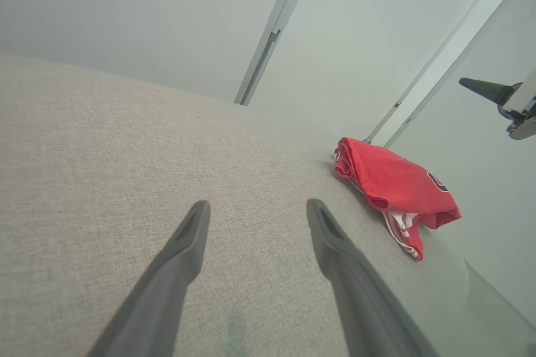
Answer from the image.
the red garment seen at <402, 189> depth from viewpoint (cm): 35
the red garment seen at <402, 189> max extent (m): 0.21
